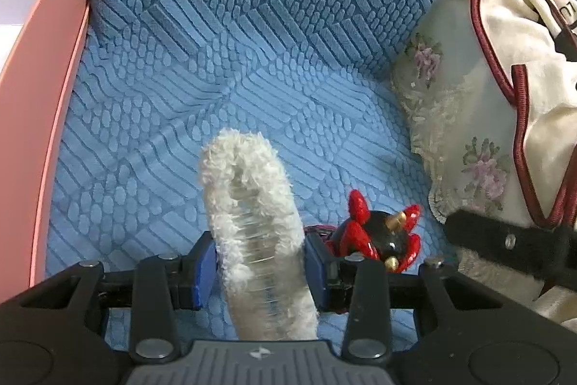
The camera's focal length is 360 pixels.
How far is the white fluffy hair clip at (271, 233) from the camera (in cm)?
13.3
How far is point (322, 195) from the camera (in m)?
0.298
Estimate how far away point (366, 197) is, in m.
0.315
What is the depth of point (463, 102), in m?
0.326
